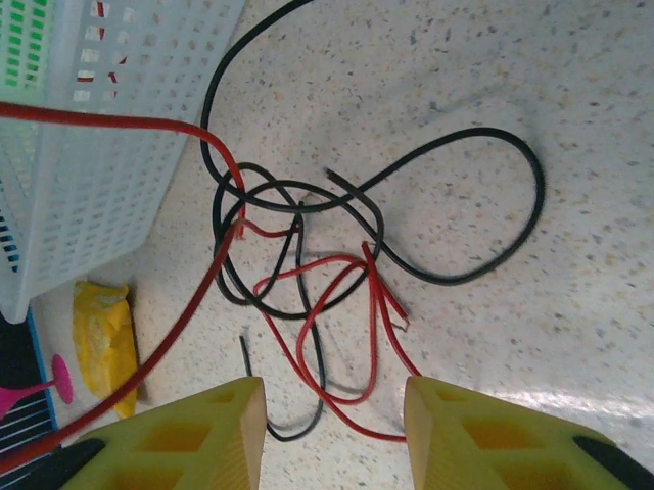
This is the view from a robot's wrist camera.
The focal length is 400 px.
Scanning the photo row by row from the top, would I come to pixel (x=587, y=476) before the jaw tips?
no

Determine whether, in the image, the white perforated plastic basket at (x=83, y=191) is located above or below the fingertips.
above

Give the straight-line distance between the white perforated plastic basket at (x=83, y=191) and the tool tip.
21.3 cm

